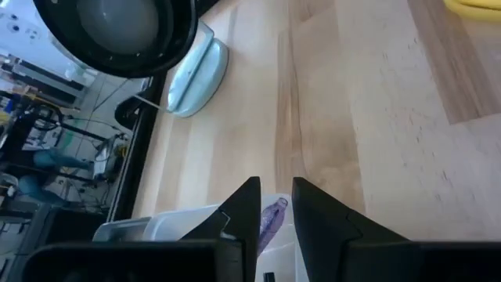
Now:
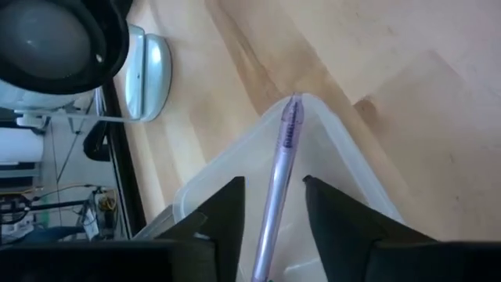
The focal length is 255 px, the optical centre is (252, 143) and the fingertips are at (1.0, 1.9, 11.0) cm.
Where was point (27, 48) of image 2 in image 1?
[100, 20]
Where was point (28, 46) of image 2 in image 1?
[102, 18]
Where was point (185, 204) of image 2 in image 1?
[159, 229]
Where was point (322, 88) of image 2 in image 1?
[346, 188]
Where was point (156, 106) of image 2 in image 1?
[193, 107]
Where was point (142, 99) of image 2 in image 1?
[183, 95]
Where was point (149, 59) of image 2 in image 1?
[207, 60]
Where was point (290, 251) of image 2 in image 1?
out of view
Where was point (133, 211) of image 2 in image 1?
[128, 187]
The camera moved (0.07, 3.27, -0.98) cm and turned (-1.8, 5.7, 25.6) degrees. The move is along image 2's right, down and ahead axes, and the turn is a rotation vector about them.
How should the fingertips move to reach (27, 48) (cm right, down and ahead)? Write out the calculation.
Match in image 1: (100, 20)
Lens distortion: small
Without the rotation = (100, 20) rotated by (1.8, -5.7, -25.6) degrees = (17, 91)
Parallax in y = 91 - 48 = 43 px
Pixels from centre = 91 - 143 = -52 px
Depth = (focal length · move down - pixels from centre · move ahead) / parallax = (255 · 3.27 - (-52) · (-0.98)) / 43 = (833.85 - 50.96) / 43 = 782.89 / 43 = 18.2 cm
Right of the camera ≈ -16.3 cm
Down from the camera ≈ -6.8 cm
Offset = (right, down, depth) - fingertips = (-16.3, -6.8, 18.2) - (1.0, 1.9, 11.0) = (-17.3, -8.7, 7.2) cm
Is that point where the fingertips would close? no
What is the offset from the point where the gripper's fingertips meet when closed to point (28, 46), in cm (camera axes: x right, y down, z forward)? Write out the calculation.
Match in image 1: (102, 18)
Lens distortion: small
Without the rotation = (102, 18) rotated by (1.8, -5.7, -25.6) degrees = (18, 89)
Parallax in y = 89 - 46 = 43 px
Pixels from centre = 89 - 143 = -54 px
Depth = (focal length · move down - pixels from centre · move ahead) / parallax = (255 · 3.27 - (-54) · (-0.98)) / 43 = (833.85 - 52.92) / 43 = 780.93 / 43 = 18.2 cm
Right of the camera ≈ -16.2 cm
Down from the camera ≈ -7.0 cm
Offset = (right, down, depth) - fingertips = (-16.2, -7.0, 18.2) - (1.0, 1.9, 11.0) = (-17.2, -8.9, 7.2) cm
Is that point where the fingertips would close? no
